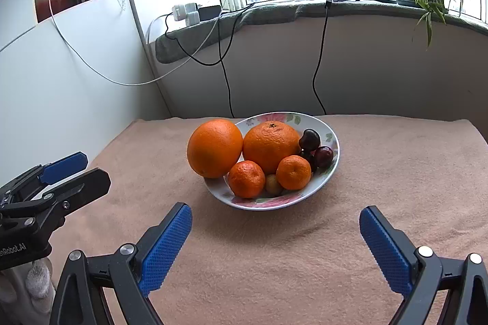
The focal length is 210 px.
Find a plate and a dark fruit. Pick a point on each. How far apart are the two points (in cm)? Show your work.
Plate: pixel (302, 121), depth ≈ 31.5 cm
Dark fruit: pixel (310, 142), depth ≈ 23.6 cm
Gap across the image ≈ 3.2 cm
Depth gap = 31.5 - 23.6 = 7.9 cm
Straight-line distance = sqrt(gap across the image^2 + depth gap^2) = sqrt(3.2^2 + 7.9^2) = 8.5 cm
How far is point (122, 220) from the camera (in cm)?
24.4
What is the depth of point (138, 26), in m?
0.460
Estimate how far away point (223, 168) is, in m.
0.229
